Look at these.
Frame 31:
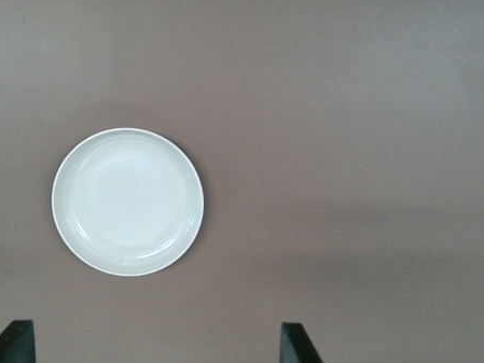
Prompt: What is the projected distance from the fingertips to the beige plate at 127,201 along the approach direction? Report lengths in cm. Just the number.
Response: 39.9

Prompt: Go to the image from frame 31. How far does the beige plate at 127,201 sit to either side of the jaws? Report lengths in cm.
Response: left 6.8

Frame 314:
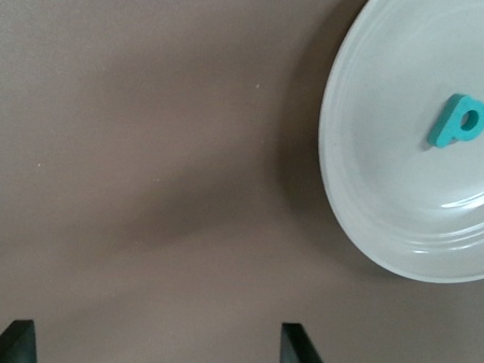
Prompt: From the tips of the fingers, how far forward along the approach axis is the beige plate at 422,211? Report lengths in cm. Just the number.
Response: 9.3

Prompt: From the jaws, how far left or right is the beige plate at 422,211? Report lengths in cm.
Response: right 15.5

